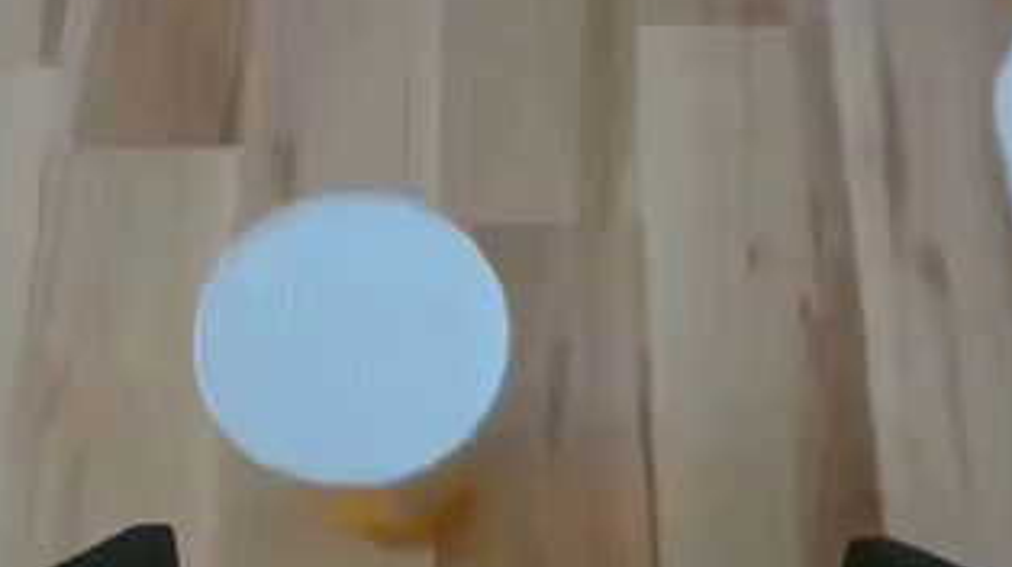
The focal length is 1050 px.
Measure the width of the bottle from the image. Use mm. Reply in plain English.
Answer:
Around 45 millimeters, I'd say.
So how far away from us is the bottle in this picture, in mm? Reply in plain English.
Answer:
Estimated at 148 millimeters.
